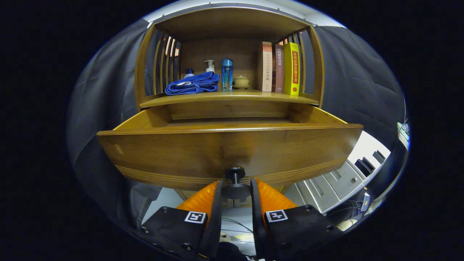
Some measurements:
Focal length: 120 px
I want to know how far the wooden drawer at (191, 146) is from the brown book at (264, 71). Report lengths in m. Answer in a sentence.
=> The actual distance between the wooden drawer at (191, 146) and the brown book at (264, 71) is close to 0.469 m.
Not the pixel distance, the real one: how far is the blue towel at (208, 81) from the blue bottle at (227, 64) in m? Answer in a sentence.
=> A straight line from the blue towel at (208, 81) to the blue bottle at (227, 64) would be 0.224 m long.
